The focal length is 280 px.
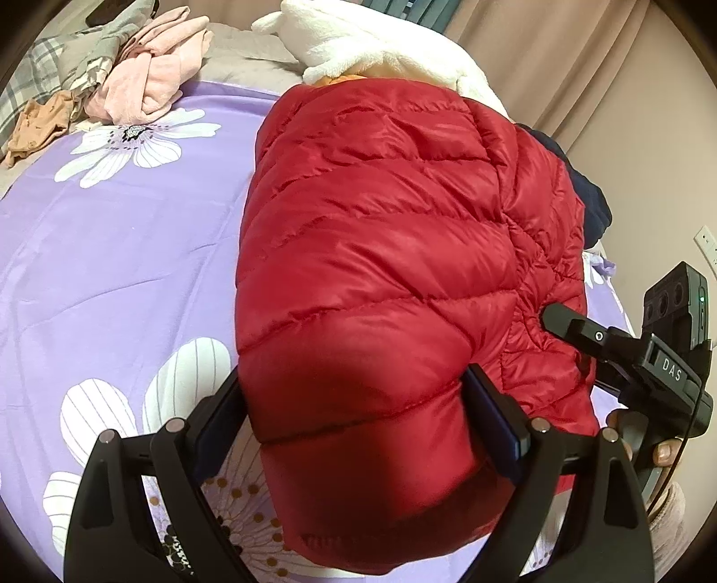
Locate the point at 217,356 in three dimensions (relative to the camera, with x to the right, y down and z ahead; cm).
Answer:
(-8.3, 3.2, 14.2)

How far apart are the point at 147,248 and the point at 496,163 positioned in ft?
0.738

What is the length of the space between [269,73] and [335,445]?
475mm

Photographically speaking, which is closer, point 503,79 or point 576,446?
point 576,446

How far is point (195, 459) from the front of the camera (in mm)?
58

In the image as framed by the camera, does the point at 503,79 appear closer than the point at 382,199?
No

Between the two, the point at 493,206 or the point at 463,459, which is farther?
the point at 493,206

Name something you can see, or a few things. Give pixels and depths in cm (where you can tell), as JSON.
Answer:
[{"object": "white fleece blanket", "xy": [368, 50]}, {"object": "curtain", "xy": [583, 67]}, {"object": "purple flowered bedsheet", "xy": [103, 251]}, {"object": "folded red puffer jacket", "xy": [386, 251], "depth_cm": 8.2}, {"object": "navy garment", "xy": [592, 202], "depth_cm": 43.1}]

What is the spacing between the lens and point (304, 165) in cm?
9.9

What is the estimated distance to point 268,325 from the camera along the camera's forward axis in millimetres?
84

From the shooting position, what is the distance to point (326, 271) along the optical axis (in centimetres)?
8.1

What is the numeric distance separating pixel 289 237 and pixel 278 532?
13.9 centimetres

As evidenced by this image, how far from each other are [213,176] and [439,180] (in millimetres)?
214

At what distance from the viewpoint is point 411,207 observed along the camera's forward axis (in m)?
0.091

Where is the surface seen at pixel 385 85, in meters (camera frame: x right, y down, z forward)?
(0.010, -0.100, 0.102)

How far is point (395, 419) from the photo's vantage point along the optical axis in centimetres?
7.3

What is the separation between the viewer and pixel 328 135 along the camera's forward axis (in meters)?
0.100

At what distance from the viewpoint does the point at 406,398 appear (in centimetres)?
7.4
